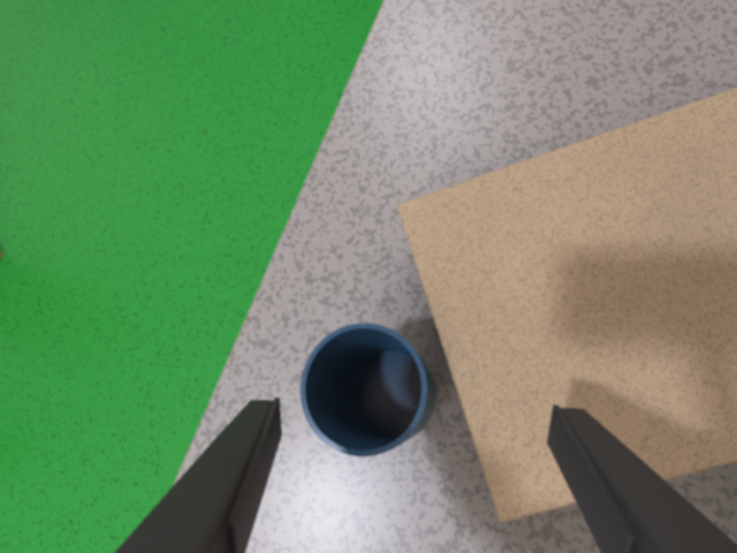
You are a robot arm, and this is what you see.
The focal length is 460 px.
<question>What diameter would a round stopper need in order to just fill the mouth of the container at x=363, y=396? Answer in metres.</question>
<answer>0.041 m</answer>
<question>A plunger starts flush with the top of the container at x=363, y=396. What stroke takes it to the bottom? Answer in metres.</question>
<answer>0.058 m</answer>
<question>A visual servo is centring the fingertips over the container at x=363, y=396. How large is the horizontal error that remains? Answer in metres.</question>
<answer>0.023 m</answer>
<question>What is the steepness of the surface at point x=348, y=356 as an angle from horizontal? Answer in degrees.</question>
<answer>89 deg</answer>
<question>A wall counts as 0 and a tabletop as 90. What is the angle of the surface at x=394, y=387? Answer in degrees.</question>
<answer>90 deg</answer>
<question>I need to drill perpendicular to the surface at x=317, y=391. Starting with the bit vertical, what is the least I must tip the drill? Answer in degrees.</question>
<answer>90 deg</answer>
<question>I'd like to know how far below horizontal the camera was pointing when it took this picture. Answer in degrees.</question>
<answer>70 deg</answer>
